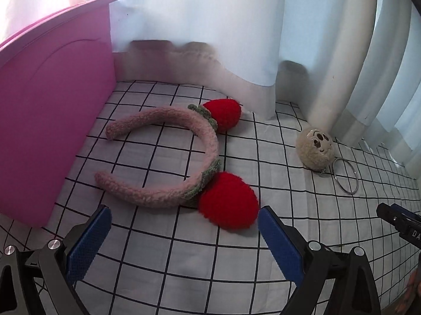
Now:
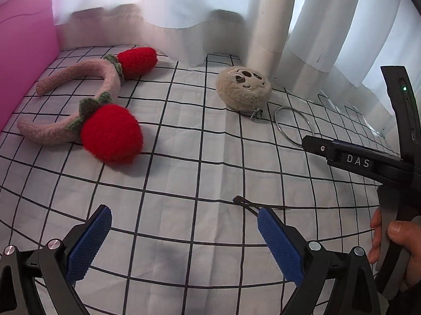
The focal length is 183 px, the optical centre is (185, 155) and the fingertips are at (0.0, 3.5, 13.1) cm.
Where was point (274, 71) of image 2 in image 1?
[333, 127]
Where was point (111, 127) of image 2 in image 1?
[238, 200]
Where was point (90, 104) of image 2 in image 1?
[210, 175]
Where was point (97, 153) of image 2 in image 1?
[221, 222]
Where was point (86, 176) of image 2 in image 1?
[203, 240]
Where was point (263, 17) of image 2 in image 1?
[332, 82]
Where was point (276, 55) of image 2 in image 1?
[338, 116]
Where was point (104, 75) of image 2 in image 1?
[200, 131]
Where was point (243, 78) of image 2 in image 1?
[319, 142]
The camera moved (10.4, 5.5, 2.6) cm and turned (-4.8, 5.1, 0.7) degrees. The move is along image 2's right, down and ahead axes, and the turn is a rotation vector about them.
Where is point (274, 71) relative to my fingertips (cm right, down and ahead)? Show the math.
In image 1: (333, 127)
Lens distortion: too large to triangulate
Depth: about 23.3 cm
Right of the camera: about 13.5 cm
Down from the camera: about -13.0 cm
From the fingertips = (right, down, depth) - fingertips = (13.5, -13.0, 23.3) - (0.0, 3.5, 13.1) = (13.5, -16.5, 10.2) cm
If I closed now, would that point be between the fingertips? no
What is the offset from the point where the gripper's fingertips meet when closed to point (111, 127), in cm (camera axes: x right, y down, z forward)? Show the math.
In image 1: (238, 200)
Lens distortion: too large to triangulate
Depth: about 15.2 cm
Right of the camera: about -6.7 cm
Down from the camera: about -2.5 cm
From the fingertips = (right, down, depth) - fingertips = (-6.7, -2.5, 15.2) - (0.0, 3.5, 13.1) = (-6.7, -6.0, 2.1) cm
If I closed now, would that point be between the fingertips? no
